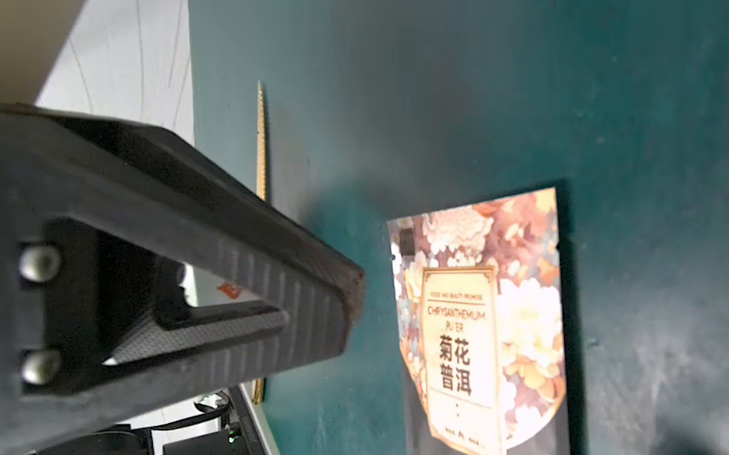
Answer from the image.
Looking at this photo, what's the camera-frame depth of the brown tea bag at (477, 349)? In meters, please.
Its depth is about 0.137 m.
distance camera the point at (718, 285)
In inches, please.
I'd say 3.1 in.
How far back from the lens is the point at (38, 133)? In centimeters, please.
The camera is 10.4 cm from the point at (38, 133).
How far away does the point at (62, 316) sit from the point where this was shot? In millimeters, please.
Approximately 111 mm.
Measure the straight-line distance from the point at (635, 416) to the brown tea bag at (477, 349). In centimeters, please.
That's roughly 5.1 cm.
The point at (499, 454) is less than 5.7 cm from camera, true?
No.
